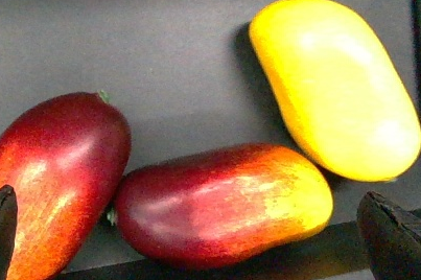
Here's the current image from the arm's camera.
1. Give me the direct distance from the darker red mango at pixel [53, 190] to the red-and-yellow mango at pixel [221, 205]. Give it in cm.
8.1 centimetres
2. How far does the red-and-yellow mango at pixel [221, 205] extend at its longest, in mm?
113 millimetres
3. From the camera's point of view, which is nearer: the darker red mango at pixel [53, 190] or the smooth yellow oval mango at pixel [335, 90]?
the darker red mango
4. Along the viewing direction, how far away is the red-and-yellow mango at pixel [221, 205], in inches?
8.1 inches
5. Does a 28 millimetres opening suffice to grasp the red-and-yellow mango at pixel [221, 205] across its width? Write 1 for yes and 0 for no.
0
